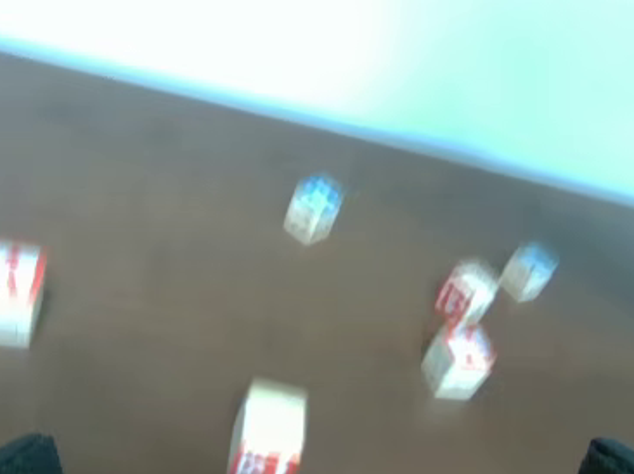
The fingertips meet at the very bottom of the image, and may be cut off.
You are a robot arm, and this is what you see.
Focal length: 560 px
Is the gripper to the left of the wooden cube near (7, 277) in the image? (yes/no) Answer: no
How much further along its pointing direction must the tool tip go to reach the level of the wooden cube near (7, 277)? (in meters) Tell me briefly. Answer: About 0.179 m.
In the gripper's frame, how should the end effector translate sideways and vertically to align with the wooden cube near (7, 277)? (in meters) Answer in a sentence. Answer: Go 0.154 m to the left and 0.056 m down.
